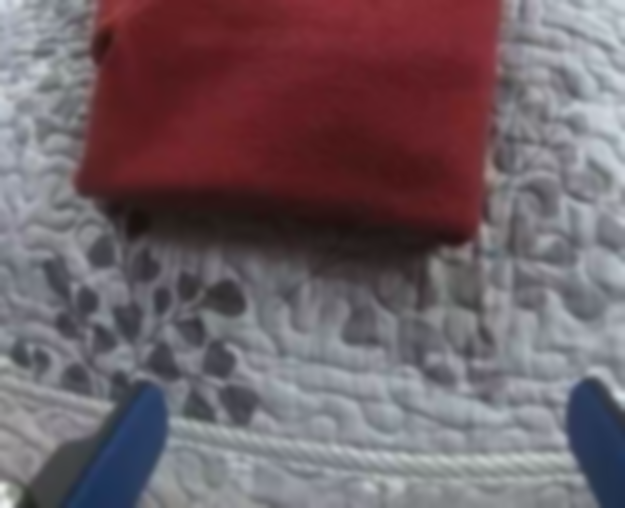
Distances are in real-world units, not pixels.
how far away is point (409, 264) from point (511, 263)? ~5.6cm.
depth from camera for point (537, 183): ~27.9cm.
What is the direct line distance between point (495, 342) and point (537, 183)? ~9.1cm.
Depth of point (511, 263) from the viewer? ~27.8cm.
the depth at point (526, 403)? ~25.9cm.
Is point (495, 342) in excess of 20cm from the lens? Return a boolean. True
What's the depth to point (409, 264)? ~28.7cm.
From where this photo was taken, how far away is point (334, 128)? ~27.5cm.
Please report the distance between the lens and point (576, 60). ~28.1cm.
